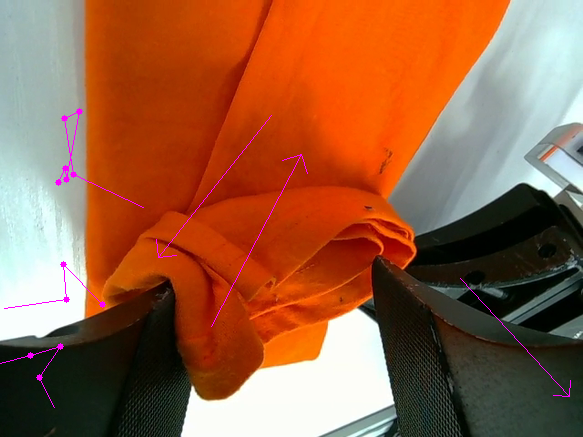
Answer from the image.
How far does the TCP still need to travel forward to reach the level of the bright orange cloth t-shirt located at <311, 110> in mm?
roughly 48mm

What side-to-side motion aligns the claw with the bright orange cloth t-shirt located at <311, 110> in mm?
right: 9mm

